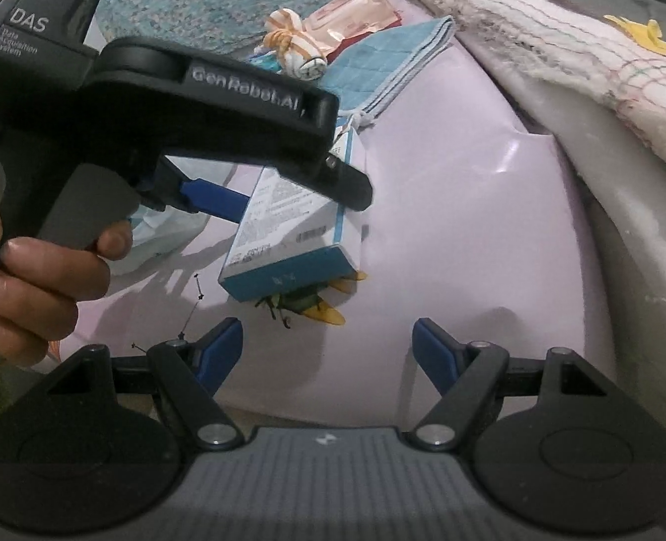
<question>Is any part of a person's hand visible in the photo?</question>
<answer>Yes, it is.</answer>
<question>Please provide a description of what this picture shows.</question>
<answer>A hand operates a black gripper device holding a white and blue box above a pale, smooth surface, with folded fabrics and other items in the background and a second gripper's open jaws in the foreground.</answer>
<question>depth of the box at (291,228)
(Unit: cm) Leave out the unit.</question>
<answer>17.5</answer>
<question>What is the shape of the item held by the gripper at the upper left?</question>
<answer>It is a rectangular box.</answer>
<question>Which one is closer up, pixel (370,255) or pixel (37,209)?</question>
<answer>pixel (37,209)</answer>
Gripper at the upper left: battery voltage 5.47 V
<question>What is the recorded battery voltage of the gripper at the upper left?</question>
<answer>The recorded battery voltage is 5.47 V.</answer>
